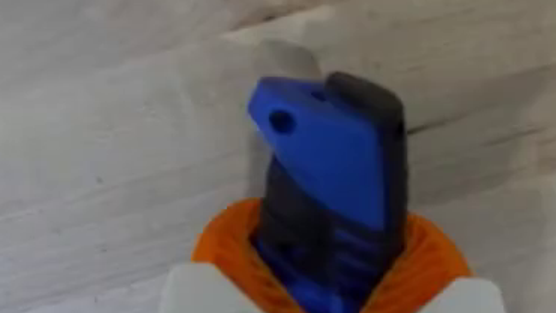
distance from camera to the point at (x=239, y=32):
22.3 centimetres.
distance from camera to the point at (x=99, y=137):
23.6 centimetres.
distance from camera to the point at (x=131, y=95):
23.1 centimetres.
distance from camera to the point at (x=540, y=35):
22.1 centimetres.
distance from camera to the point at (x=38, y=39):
22.5 centimetres.
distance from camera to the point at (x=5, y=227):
24.9 centimetres.
